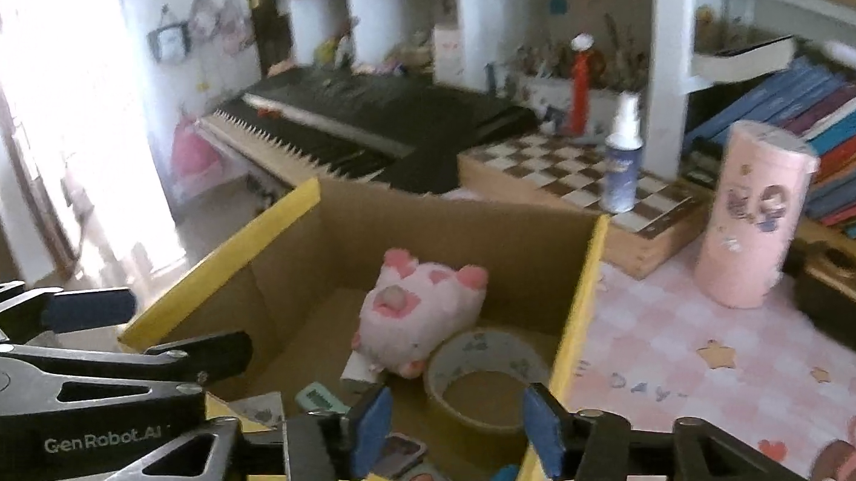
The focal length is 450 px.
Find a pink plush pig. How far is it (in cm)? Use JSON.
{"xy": [420, 307], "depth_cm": 28.5}
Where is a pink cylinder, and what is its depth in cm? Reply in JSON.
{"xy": [750, 216], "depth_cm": 32.2}
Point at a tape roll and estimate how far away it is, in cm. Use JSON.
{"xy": [483, 377], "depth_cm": 32.6}
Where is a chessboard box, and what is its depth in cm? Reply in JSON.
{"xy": [592, 192], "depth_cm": 46.3}
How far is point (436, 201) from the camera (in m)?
0.326
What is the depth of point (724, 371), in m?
0.316
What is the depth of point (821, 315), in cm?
33.1
